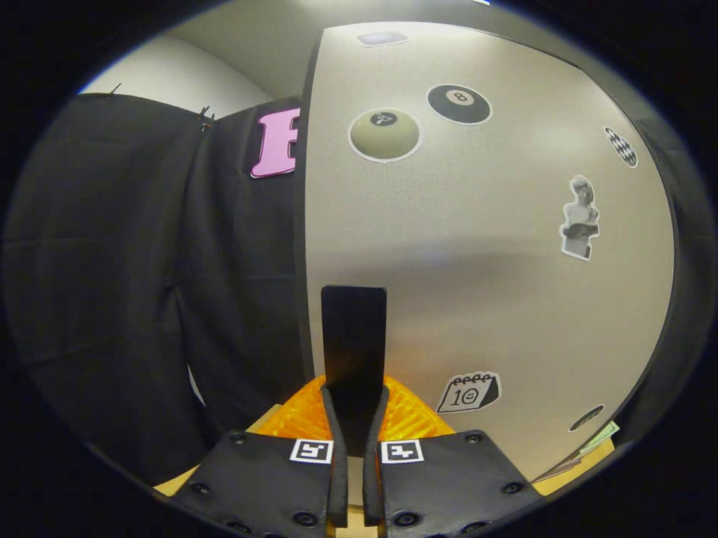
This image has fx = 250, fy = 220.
What distance separates the spot at 259,436 from the camera?
1: 11.3 centimetres
2: 6.3 centimetres
=> 2
What's the camera's distance to the spot at 273,277?
1: 75.3 centimetres
2: 119.1 centimetres
3: 47.6 centimetres
=> 1
How much further from the camera does the spot at 287,116 appear to be than the spot at 310,446?
1: 76.2 centimetres
2: 140.2 centimetres
=> 1
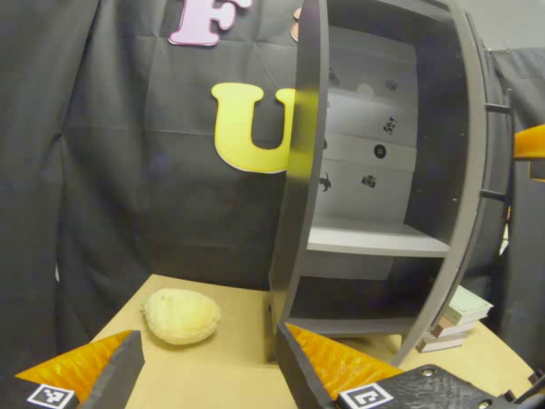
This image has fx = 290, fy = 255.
What distance separates the table seen at 184,401 from the camera?
1: 11.1 centimetres
2: 21.1 centimetres
3: 5.9 centimetres
4: 39.8 centimetres
=> 4
What's the camera's distance to the spot at 92,10?
1: 17.1 centimetres
2: 70.4 centimetres
3: 8.4 centimetres
4: 34.6 centimetres
=> 2
How much further from the camera does the spot at 139,263 appear to be than the spot at 334,313?
1: 28.6 centimetres
2: 46.6 centimetres
3: 76.0 centimetres
4: 123.9 centimetres
=> 1
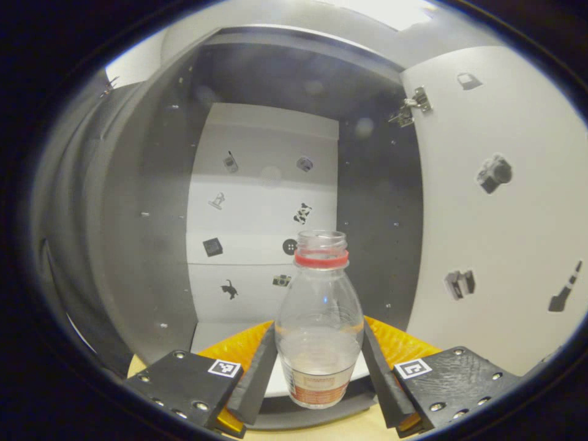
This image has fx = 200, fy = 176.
What distance separates the spot at 207,327 from the camera?
1: 69.9 centimetres
2: 244.1 centimetres
3: 37.4 centimetres
4: 130.6 centimetres
=> 3
What's the camera's distance to the spot at 176,126?
1: 45.8 centimetres
2: 24.1 centimetres
=> 2
How much further from the camera does the spot at 175,204 appear to be than the spot at 451,157?
1: 26.9 centimetres
2: 7.1 centimetres
3: 13.8 centimetres
=> 3
